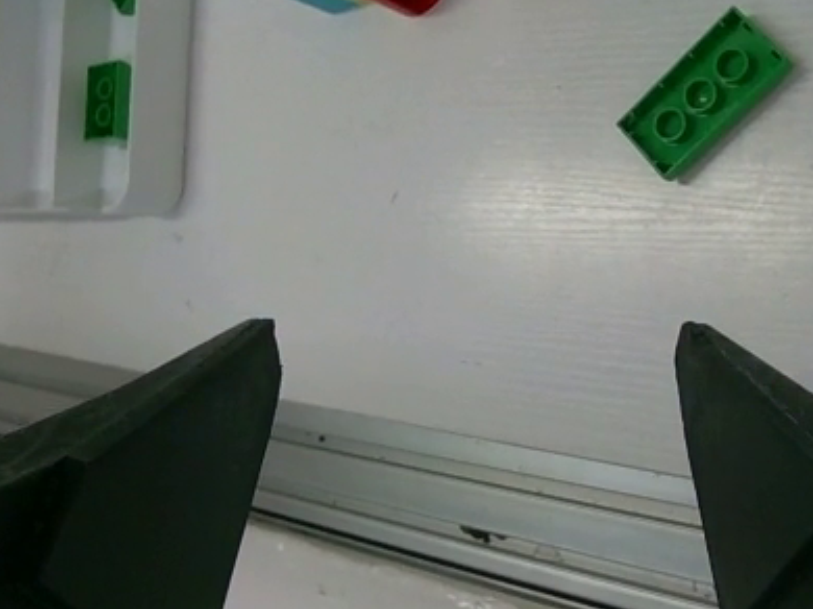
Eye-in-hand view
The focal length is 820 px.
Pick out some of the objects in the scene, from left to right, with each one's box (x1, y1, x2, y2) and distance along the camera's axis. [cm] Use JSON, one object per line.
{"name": "green toy brick", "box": [83, 60, 131, 142], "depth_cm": 49.0}
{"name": "green toy brick", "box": [617, 8, 792, 179], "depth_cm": 31.2}

